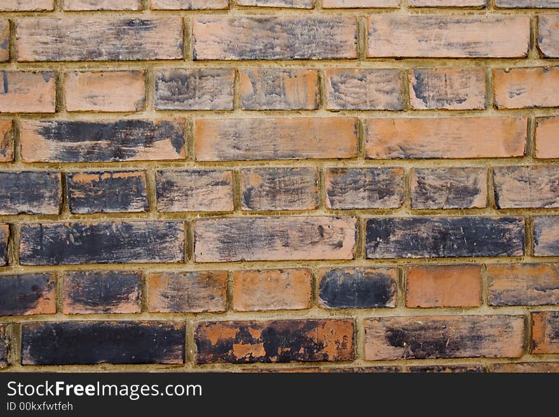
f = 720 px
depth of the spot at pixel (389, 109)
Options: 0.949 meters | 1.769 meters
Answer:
0.949 meters
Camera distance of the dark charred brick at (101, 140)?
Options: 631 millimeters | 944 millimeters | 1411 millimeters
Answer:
944 millimeters
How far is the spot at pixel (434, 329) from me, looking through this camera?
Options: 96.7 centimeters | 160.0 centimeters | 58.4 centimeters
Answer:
96.7 centimeters
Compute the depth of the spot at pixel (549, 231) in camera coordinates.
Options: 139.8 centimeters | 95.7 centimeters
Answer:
95.7 centimeters
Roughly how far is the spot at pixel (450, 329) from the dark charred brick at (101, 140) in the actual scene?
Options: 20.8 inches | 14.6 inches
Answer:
20.8 inches
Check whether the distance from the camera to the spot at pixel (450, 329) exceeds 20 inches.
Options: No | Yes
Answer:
Yes
